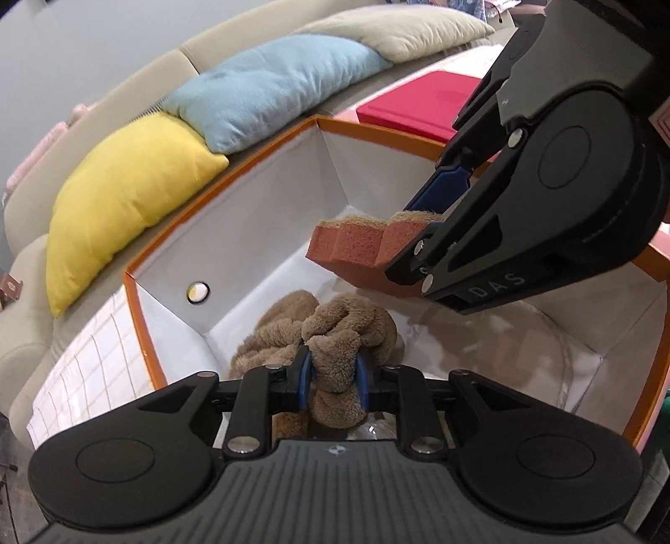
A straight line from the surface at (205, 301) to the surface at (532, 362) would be 28.8 centimeters long.
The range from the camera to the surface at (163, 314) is 23.5 centimeters.
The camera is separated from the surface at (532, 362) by 19.1 centimeters.
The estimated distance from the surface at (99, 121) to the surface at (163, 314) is 109.4 centimeters.
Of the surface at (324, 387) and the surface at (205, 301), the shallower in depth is the surface at (324, 387).
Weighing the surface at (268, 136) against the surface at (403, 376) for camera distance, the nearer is the surface at (403, 376).
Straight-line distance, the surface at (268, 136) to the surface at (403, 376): 54.8 centimeters.
